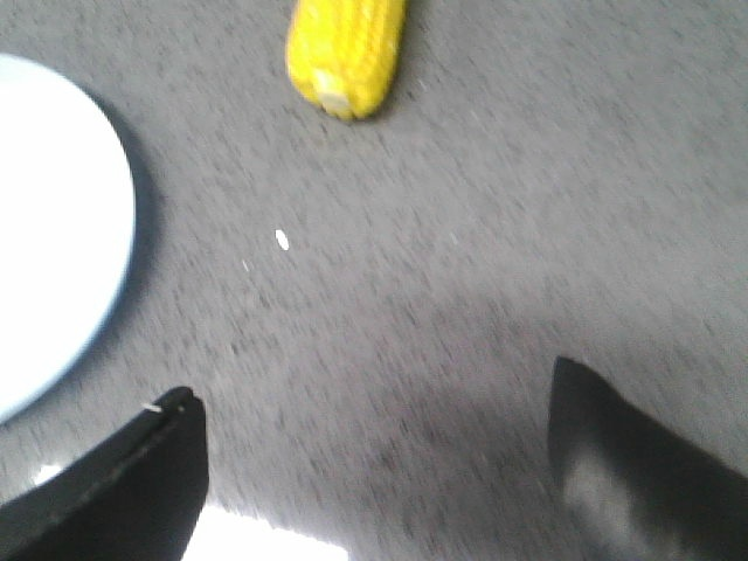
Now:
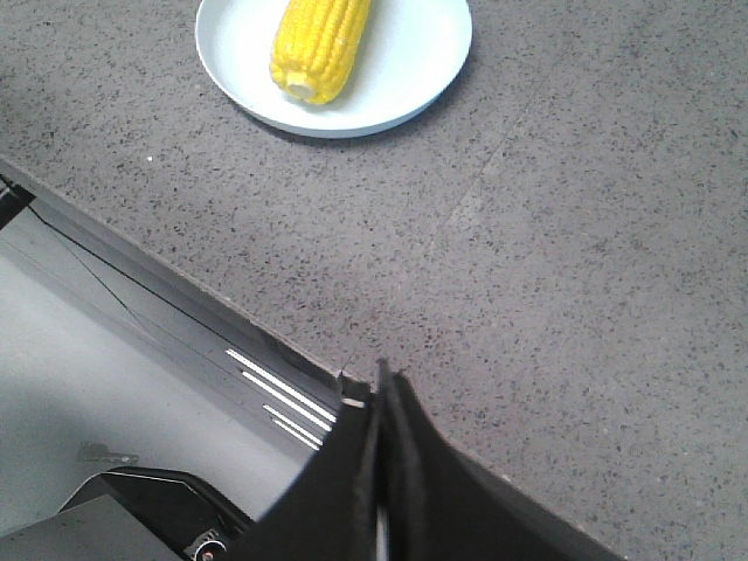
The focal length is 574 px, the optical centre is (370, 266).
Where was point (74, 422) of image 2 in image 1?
out of view
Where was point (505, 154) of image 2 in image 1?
[236, 349]
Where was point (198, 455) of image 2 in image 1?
hidden
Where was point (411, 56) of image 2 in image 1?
[70, 230]
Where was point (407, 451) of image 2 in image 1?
on the gripper
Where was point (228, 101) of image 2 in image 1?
out of view
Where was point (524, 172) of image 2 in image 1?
[267, 371]
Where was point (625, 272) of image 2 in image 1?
[427, 485]
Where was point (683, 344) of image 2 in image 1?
out of view
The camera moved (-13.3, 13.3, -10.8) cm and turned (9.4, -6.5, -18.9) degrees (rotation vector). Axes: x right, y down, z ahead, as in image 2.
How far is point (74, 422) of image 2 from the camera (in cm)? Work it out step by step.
In image 1: out of view, so can't triangulate
Depth by eye: about 121.6 cm
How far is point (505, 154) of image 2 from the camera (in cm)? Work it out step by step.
In image 1: (236, 349)
Lens distortion: small
With the camera's turn undone = (236, 349) rotated by (-9.4, 6.5, 18.9) degrees = (264, 405)
Shift in y = 405 - 154 = 251 px
Pixels from centre = 405 - 266 = 139 px
Depth = (focal length * move down - pixels from centre * move ahead) / shift = (574 * 13.3 - 139 * (-10.8)) / 251 = (7634.2 - (-1501.2)) / 251 = 9135.4 / 251 = 36.4 cm
